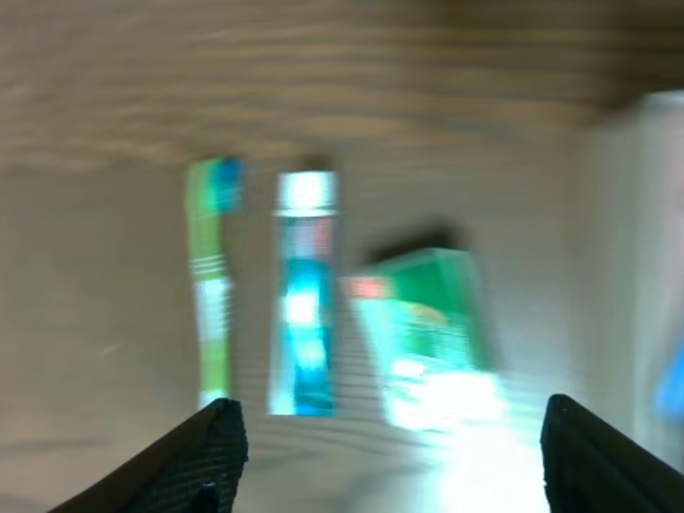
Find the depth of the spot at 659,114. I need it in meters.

~0.215m.

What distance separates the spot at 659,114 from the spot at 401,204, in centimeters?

~13.7cm.

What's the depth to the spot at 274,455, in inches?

~11.6in.

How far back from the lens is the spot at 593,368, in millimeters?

~239mm.

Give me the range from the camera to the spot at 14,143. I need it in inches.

~12.1in.

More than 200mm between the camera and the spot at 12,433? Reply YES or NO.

YES.

